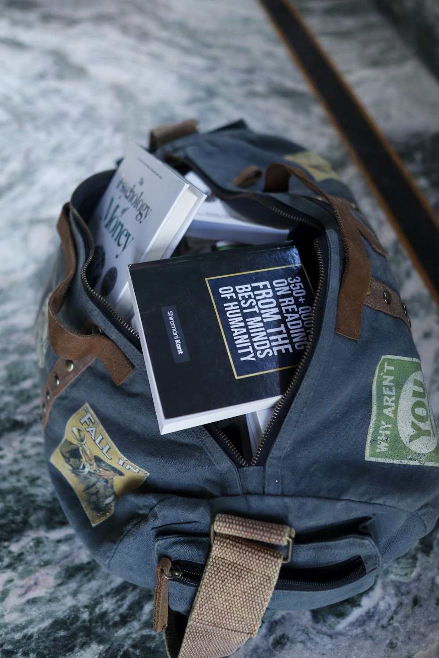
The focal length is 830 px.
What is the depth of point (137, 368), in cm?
66.1
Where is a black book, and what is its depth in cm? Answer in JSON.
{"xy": [220, 330], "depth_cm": 65.7}
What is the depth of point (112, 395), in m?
0.675
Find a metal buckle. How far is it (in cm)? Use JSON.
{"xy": [288, 543], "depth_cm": 63.9}
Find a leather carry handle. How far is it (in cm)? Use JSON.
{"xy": [70, 337], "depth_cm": 65.6}
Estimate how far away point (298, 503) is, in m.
0.644
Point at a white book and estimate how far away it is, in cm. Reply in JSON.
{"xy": [139, 219], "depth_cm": 72.3}
